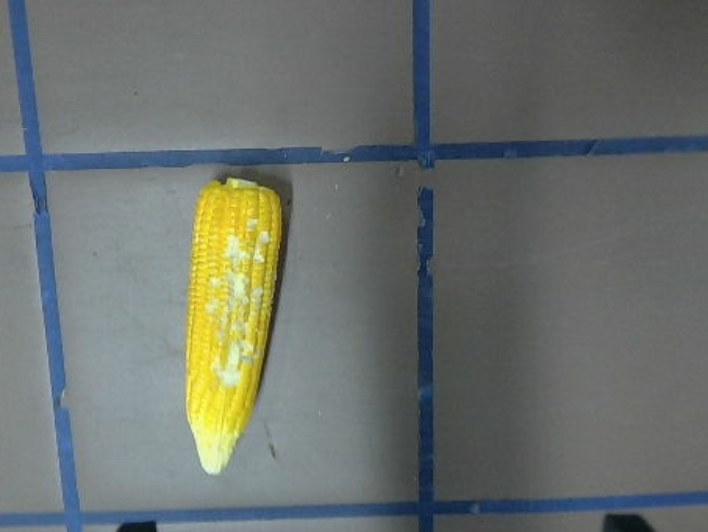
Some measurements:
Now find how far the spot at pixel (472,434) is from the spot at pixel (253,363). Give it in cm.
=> 15.7 cm
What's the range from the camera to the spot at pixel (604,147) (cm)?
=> 45.0 cm, roughly.
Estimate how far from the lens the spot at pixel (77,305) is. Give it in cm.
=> About 45.4 cm.
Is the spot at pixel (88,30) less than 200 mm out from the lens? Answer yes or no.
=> no
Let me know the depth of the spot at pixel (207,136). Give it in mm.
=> The camera is 437 mm from the spot at pixel (207,136).
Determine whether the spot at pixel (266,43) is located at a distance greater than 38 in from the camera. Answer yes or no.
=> no
